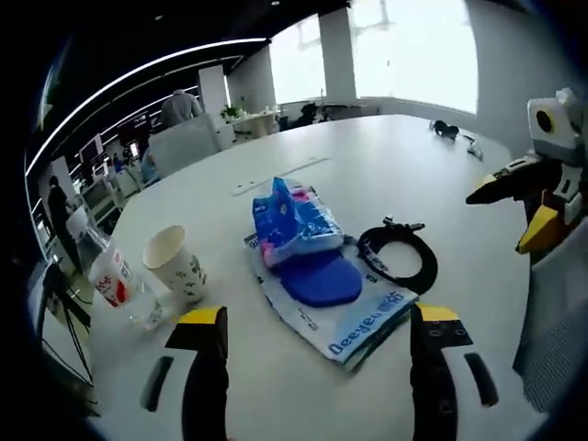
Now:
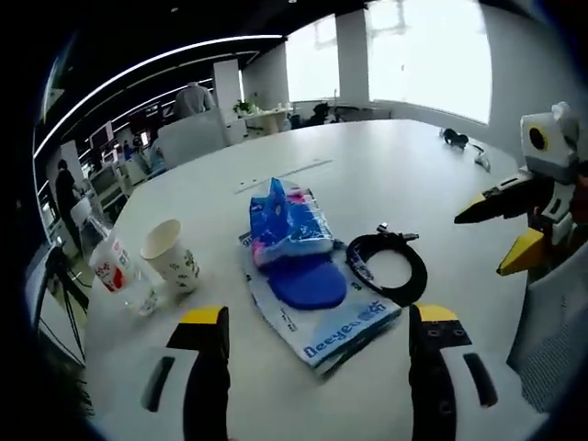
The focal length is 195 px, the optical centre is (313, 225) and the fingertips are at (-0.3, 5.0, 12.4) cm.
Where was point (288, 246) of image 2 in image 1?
[298, 244]
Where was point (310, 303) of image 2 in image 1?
[327, 299]
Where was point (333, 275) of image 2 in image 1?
[346, 270]
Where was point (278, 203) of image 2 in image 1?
[283, 202]
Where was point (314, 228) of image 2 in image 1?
[322, 224]
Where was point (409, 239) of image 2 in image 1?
[415, 229]
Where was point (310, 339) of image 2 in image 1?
[333, 336]
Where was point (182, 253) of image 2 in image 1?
[188, 259]
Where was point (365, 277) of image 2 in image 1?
[380, 268]
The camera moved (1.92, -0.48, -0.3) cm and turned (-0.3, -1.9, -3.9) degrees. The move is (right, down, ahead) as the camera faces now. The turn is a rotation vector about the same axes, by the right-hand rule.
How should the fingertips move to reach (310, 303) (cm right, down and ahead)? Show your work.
Same point in image 1: (327, 299)
Lens distortion: too large to triangulate
Depth by eye ≈ 19.0 cm
Right of the camera ≈ -0.3 cm
Down from the camera ≈ 8.0 cm
Offset = (right, down, depth) - fingertips = (-0.3, 8.0, 19.0) - (-0.3, 5.0, 12.4) = (0.0, 3.0, 6.6) cm
Is that point where the fingertips would close? no
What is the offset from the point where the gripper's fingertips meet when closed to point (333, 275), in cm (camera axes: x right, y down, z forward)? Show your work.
Same point in image 1: (346, 270)
Lens distortion: small
Without the rotation = (346, 270) rotated by (0.3, 1.9, 3.9) degrees = (350, 272)
Disparity in x = 350 - 333 = 17 px
Pixels from centre = 350 - 313 = 37 px
Depth = (focal length × move right - pixels from centre × move ahead) / disparity = (195 × 1.92 - 37 × (-0.3)) / 17 = (374.4 - (-11.1)) / 17 = 385.5 / 17 = 22.7 cm
Right of the camera = (x - centre x) × depth / focal length = (333 - 313) × 22.7 / 195 = 2.3 cm
Down from the camera = (y - centre y) × depth / focal length = (275 - 225) × 22.7 / 195 = 5.8 cm
Offset = (right, down, depth) - fingertips = (2.3, 5.8, 22.7) - (-0.3, 5.0, 12.4) = (2.6, 0.8, 10.3) cm
Is that point where the fingertips would close? no
